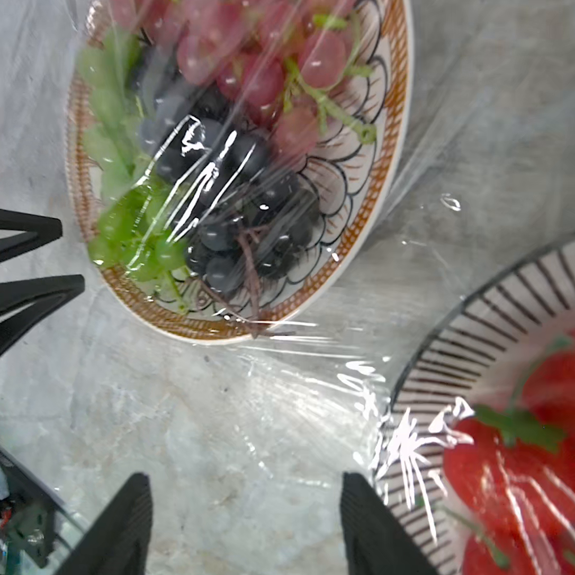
Find the offset of the plate at pixel 347,171 from the fingertip point, expressed in the gripper frame. No need to be exact.
Right 0.04 m, then up 0.06 m, then forward 0.10 m.
